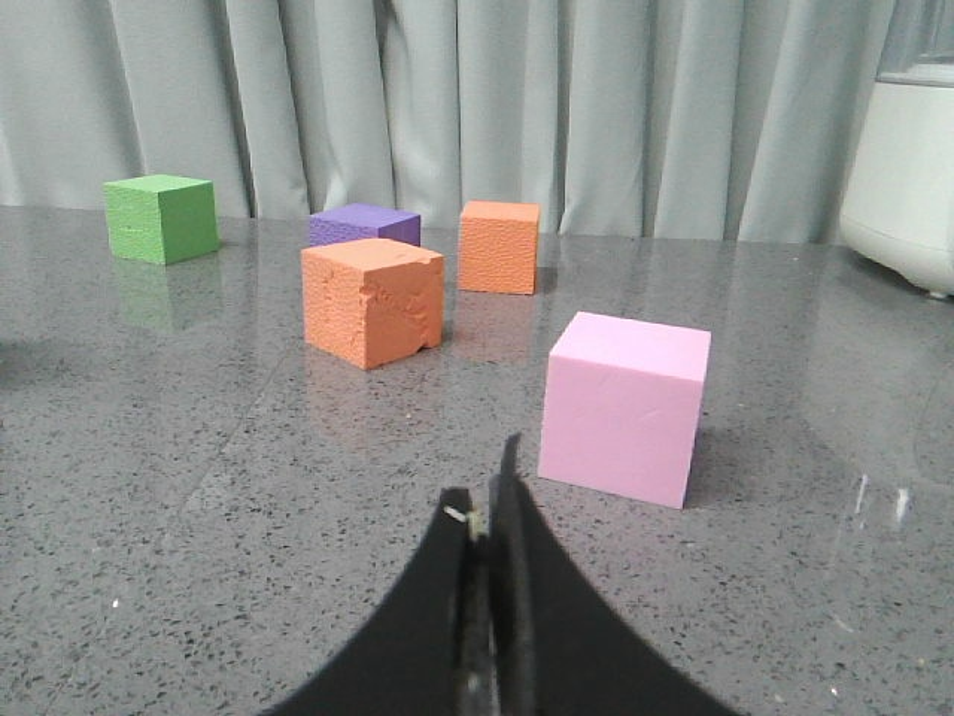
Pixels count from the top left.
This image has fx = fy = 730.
Query: I'm wondering whether the pink block is less wide than 2.6 centimetres.
Result: No
Query: Can you tell how far the pink block is from the camera? Tell me briefly.
Result: About 29.9 centimetres.
